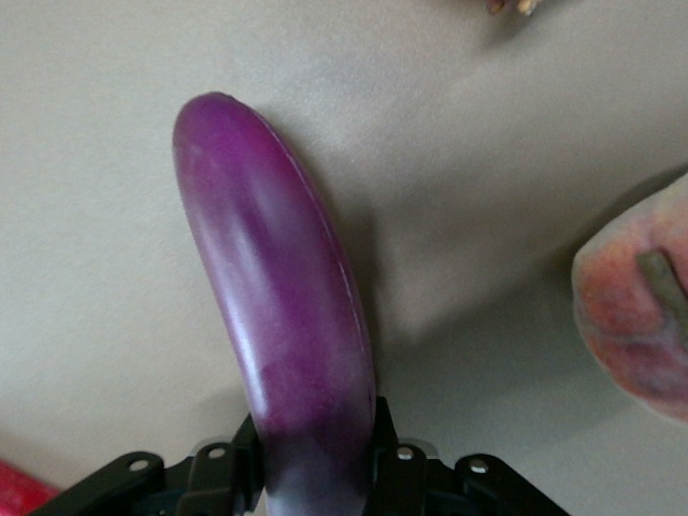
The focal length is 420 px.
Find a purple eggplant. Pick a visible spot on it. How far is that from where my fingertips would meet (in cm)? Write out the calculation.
Where the fingertips would meet: at (321, 420), depth ≈ 16.4 cm
Purple eggplant: at (269, 244), depth ≈ 9.4 cm
Forward = object depth - fingertip depth = 9.4 - 16.4 = -7.0 cm
Right of the fingertips ≈ -0.7 cm
Down from the fingertips ≈ -6.6 cm
Straight-line distance = √(forward² + right² + down²) = √((-7.0)² + (-0.7)² + (-6.6)²) = 9.6 cm
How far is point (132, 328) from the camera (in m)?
0.159
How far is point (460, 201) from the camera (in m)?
0.146
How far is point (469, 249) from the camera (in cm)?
14.9
